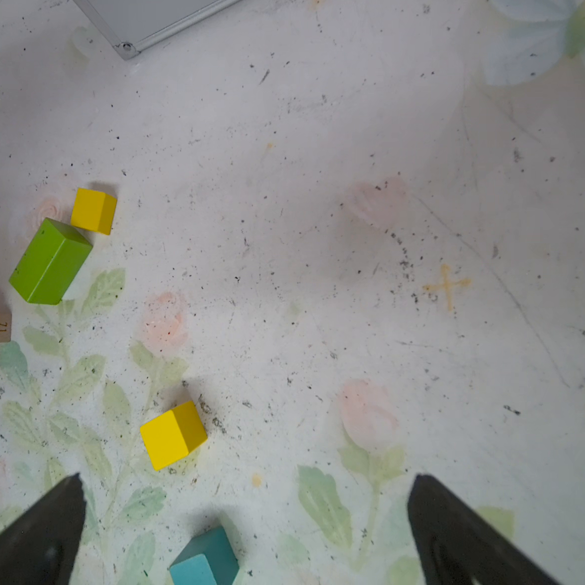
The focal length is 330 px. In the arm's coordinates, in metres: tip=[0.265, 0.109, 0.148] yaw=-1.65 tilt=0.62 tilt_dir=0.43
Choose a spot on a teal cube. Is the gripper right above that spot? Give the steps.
Teal cube: pixel (206, 559)
Going straight down, the gripper lands at: (311, 396)
Error right in the picture: about -0.063 m
Error up in the picture: about -0.092 m
Picture right, in the arm's axes = (cos(yaw), sin(yaw)) = (cos(-1.65), sin(-1.65)) = (-0.079, -0.997)
Picture up, in the arm's axes = (-sin(yaw), cos(yaw)) = (0.997, -0.079)
Move = error right * picture right + error up * picture up = -0.063 * (-0.079, -0.997) + (-0.092) * (0.997, -0.079) = (-0.087, 0.070) m
Goal = tip + move = (0.265, 0.109) + (-0.087, 0.070) = (0.178, 0.179) m
Distance to move = sqrt((-0.087)^2 + 0.070^2) = 0.112 m
Lined up (within 0.02 m)? 0.112 >= 0.02, so no
